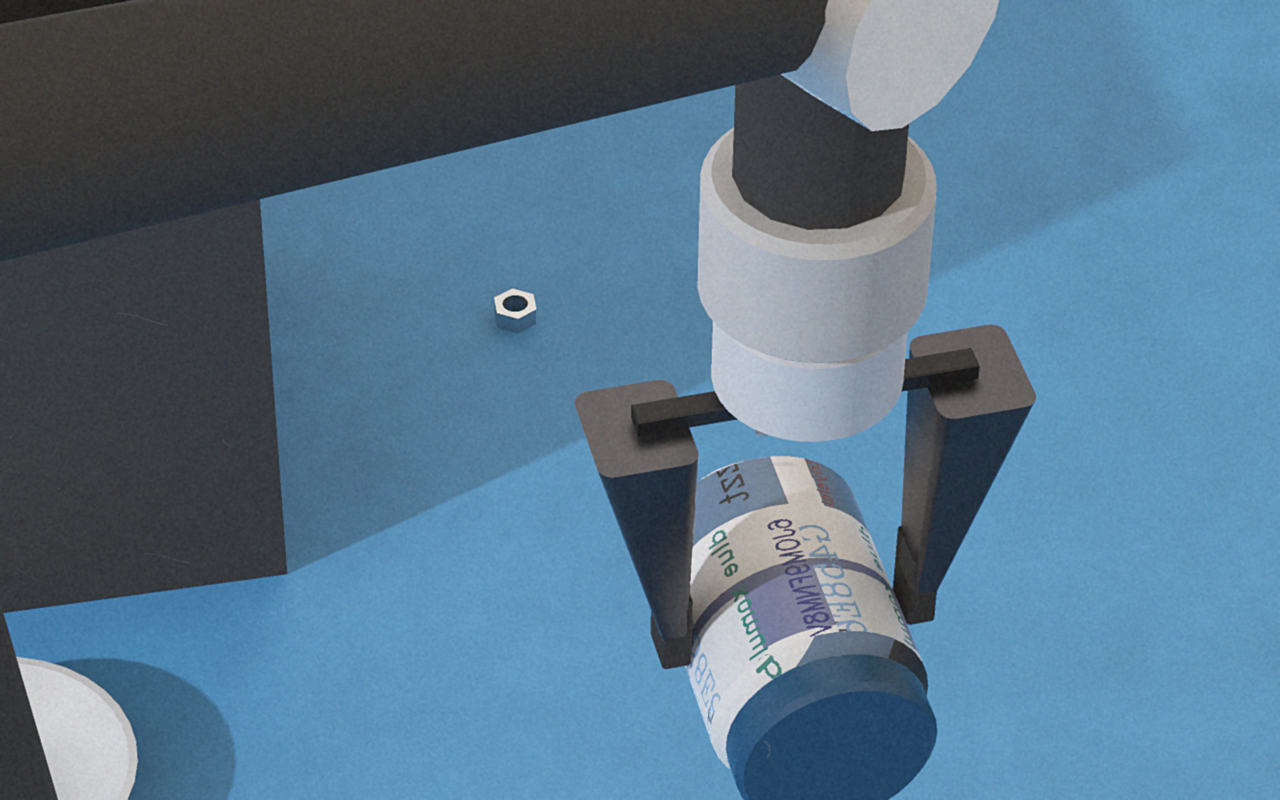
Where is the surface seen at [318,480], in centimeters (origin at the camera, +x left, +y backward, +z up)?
(12.6, -139.1, -3.1)

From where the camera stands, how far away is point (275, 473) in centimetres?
131.7

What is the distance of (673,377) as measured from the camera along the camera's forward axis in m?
1.44

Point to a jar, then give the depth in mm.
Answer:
(801,639), 1060 mm

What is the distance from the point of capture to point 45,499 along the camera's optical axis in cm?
130.2

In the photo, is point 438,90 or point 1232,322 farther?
point 1232,322

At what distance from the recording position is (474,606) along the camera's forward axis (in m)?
1.34

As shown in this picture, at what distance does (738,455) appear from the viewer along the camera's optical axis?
1.41 metres

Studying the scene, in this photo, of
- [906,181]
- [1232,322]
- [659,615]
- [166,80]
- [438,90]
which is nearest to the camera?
[166,80]

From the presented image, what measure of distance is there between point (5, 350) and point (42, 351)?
13mm

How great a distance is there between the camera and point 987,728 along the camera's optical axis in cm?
130.2

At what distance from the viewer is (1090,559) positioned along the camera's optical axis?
136.7cm

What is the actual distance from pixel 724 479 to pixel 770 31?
26.0 centimetres

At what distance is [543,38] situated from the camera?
2.674ft

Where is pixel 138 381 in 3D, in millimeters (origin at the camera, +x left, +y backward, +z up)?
(179, -1272, 7)

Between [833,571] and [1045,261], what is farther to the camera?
[1045,261]

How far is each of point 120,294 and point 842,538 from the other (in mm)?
296
